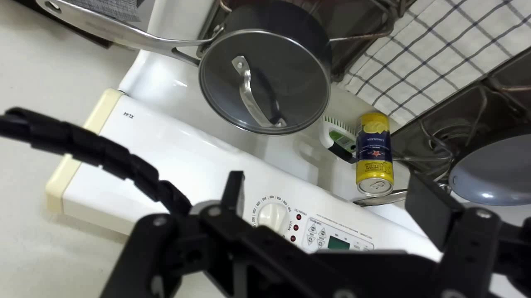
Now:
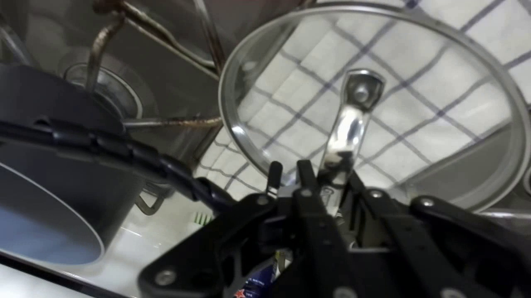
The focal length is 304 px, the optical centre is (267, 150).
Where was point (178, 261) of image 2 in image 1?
on the gripper
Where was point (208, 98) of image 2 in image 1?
[367, 26]
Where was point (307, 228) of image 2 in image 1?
on the gripper
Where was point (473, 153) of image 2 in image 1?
out of view
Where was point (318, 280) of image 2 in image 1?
on the gripper
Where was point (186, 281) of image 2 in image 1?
on the gripper
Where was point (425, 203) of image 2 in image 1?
on the gripper
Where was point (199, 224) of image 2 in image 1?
[331, 125]
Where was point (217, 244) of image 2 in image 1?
on the gripper
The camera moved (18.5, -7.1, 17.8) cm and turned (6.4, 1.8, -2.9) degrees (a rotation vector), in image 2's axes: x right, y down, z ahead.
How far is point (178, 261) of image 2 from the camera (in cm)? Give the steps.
Match in image 1: it moves with the camera, so can't triangulate
Depth by eye ≈ 8.8 cm
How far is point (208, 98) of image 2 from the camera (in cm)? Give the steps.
Match in image 1: (367, 26)
Lens distortion: small
Without the rotation = (367, 26) rotated by (-6.4, -1.8, 2.9) degrees = (358, 70)
Parallax in x = 358 - 208 = 150 px
Pixels from centre = 358 - 267 = 91 px
Depth = (focal length * move right - pixels from centre * move ahead) / parallax = (304 * 18.5 - 91 * 17.8) / 150 = (5624 - 1619.8) / 150 = 4004.2 / 150 = 26.7 cm
